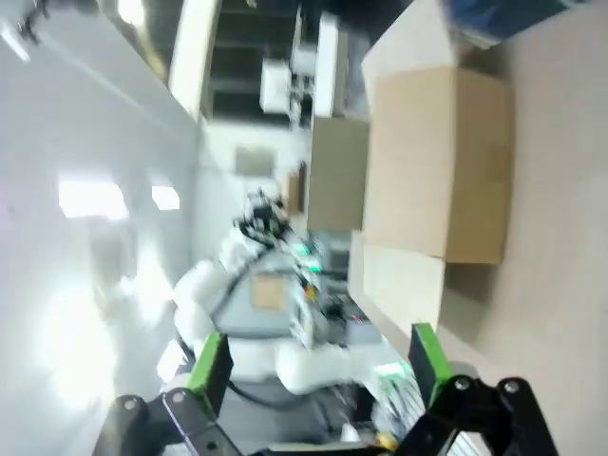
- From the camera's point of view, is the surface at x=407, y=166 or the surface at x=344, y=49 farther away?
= surface at x=344, y=49
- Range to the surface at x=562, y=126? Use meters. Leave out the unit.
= 0.3
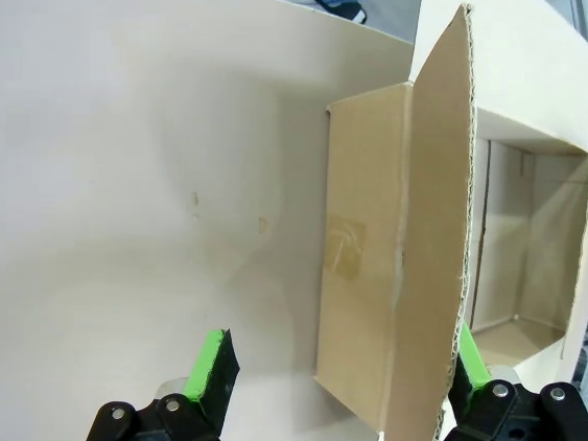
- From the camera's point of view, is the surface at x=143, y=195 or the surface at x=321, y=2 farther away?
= surface at x=321, y=2
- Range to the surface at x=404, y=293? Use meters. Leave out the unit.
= 0.2
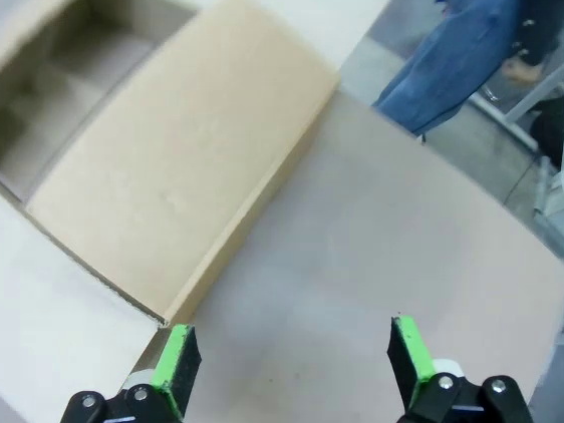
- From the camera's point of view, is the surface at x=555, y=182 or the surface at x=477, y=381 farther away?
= surface at x=555, y=182
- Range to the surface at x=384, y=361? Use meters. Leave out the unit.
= 0.3
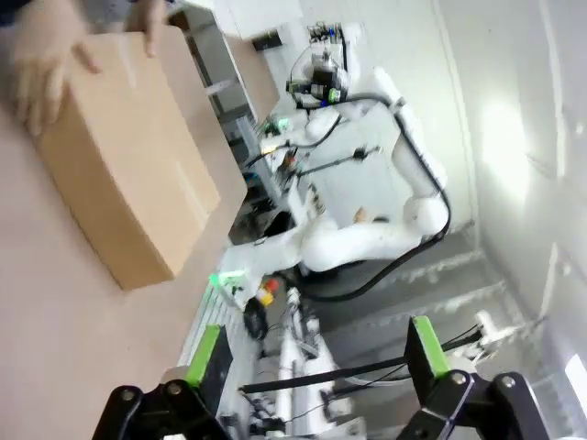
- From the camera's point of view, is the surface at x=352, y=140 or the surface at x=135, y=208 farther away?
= surface at x=352, y=140
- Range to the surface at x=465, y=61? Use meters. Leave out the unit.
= 2.6
